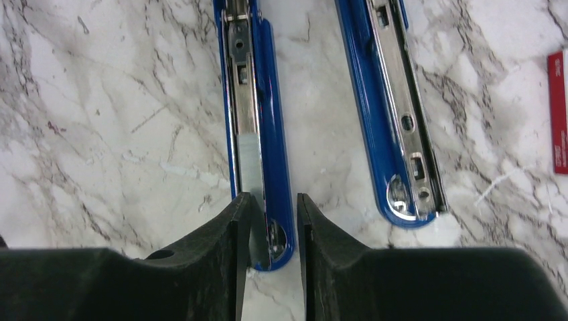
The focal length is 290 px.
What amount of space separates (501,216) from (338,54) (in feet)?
0.446

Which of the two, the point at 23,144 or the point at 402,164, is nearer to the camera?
the point at 402,164

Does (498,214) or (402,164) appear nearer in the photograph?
(402,164)

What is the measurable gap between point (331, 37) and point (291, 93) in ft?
0.137

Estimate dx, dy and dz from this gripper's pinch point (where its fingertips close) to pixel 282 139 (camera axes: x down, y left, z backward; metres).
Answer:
(-0.033, -0.004, -0.027)

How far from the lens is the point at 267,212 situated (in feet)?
0.523

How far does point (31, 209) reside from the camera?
0.199 metres

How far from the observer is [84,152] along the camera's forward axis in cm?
19.3

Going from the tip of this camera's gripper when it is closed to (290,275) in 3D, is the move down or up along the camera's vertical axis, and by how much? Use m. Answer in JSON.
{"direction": "down", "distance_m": 0.053}

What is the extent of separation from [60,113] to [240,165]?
137mm

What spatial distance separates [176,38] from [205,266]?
0.166 metres

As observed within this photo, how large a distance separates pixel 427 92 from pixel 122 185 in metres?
0.201

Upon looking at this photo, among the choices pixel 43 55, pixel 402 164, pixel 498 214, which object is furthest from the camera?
pixel 43 55

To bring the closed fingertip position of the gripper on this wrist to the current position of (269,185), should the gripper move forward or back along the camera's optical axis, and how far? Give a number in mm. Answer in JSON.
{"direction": "forward", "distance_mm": 21}

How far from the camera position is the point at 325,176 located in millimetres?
179

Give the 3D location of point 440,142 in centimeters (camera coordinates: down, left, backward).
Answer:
(-1.2, -9.2, -17.1)

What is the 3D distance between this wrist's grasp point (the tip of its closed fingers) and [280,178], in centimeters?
2.7

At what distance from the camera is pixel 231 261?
0.299 feet

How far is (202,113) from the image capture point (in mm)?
184

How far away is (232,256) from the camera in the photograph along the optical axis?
3.65 inches

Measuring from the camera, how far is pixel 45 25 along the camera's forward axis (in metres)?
0.191

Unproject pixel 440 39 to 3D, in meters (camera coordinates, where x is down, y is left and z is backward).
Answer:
(-0.072, -0.090, -0.168)

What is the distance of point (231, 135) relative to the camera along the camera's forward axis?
0.513 ft

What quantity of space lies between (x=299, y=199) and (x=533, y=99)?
0.150 meters

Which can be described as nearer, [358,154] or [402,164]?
[402,164]

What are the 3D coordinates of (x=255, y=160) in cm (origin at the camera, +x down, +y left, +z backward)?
(-0.1, 1.6, -15.5)

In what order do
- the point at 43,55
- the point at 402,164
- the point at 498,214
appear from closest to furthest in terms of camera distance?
1. the point at 402,164
2. the point at 498,214
3. the point at 43,55
